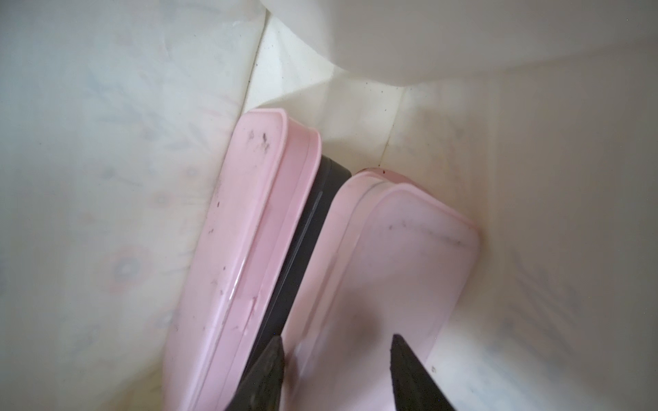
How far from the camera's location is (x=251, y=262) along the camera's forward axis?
12.0cm

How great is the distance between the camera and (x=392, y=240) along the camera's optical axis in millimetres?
91

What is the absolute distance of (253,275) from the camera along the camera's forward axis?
4.80 inches

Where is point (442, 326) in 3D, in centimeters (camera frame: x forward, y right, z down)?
(12.7, 6.1, 5.9)

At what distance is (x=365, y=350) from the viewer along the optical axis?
0.099m

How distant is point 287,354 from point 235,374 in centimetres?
5.2

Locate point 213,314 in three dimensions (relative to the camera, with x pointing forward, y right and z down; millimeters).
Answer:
(119, -61, 49)

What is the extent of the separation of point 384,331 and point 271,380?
0.164 ft

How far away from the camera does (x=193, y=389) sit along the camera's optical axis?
4.66 inches

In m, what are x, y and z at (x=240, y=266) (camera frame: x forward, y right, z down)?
(0.118, -0.047, 0.026)

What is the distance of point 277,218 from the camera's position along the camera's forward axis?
0.123 meters

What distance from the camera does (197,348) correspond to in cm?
12.3

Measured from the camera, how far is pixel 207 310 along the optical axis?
0.418 ft

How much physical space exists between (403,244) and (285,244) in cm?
6.3

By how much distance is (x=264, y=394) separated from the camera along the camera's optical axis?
0.069 m

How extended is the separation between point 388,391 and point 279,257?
8.6cm
